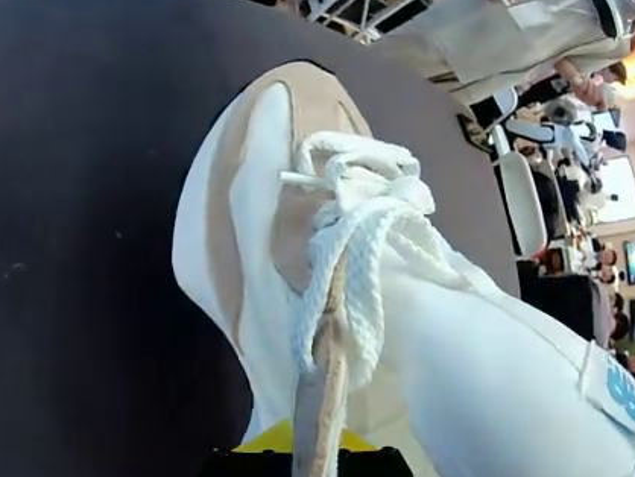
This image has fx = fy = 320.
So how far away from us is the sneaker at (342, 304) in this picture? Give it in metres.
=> About 0.082 metres.
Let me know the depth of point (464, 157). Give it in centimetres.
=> About 60.7 centimetres.
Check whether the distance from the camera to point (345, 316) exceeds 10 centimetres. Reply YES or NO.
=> NO.
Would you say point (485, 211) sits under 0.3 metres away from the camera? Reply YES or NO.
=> NO.
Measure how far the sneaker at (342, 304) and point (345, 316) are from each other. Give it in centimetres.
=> About 0.3 centimetres.
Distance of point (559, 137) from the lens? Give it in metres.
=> About 2.211 metres.
